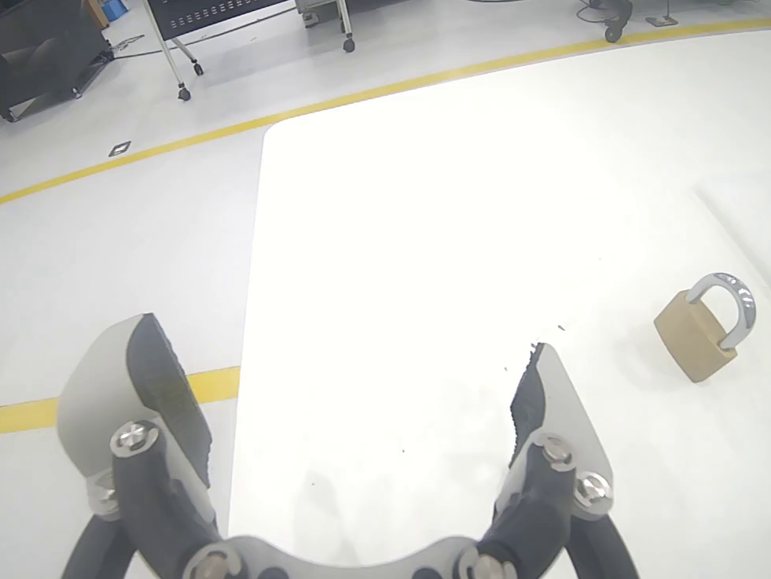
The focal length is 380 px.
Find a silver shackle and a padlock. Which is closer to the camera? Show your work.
Silver shackle: pixel (715, 280), depth: about 18.4 cm
Padlock: pixel (691, 332), depth: about 20.6 cm
Compare the depths: 18.4 < 20.6
Answer: silver shackle
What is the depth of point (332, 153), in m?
0.40
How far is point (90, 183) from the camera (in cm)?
192.2
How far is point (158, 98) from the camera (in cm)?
237.7
